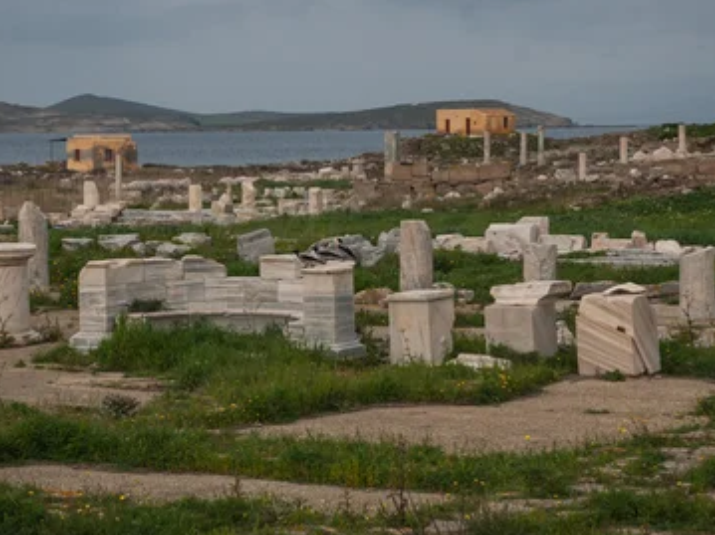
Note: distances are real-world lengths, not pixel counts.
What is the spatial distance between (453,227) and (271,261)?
13674 millimetres

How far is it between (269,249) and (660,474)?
627 inches

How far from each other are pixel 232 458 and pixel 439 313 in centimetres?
531

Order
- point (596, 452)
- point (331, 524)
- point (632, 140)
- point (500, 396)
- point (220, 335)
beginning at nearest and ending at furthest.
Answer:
1. point (331, 524)
2. point (596, 452)
3. point (500, 396)
4. point (220, 335)
5. point (632, 140)

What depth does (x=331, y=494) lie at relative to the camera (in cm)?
934

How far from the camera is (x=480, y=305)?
1997cm

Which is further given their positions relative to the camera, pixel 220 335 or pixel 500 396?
pixel 220 335

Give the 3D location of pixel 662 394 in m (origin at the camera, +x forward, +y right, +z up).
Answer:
(13.11, 2.66, -1.11)

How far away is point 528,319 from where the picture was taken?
1493 centimetres

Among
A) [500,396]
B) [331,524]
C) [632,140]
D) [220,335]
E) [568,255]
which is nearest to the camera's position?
[331,524]

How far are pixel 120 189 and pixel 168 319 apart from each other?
3178cm

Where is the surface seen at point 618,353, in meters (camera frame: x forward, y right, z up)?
(14.22, 2.47, -0.81)

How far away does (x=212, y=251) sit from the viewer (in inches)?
1036

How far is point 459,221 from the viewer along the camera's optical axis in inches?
1268

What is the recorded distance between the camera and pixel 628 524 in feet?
27.8

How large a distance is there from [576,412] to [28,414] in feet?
14.5

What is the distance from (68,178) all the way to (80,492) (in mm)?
58795

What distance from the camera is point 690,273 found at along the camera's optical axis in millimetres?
17973

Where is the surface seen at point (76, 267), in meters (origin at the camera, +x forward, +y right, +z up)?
(23.99, -4.52, 0.00)

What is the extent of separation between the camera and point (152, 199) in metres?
48.6

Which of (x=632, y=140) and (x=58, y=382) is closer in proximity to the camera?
(x=58, y=382)

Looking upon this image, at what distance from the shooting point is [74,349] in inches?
646

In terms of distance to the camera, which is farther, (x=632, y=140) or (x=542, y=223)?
(x=632, y=140)
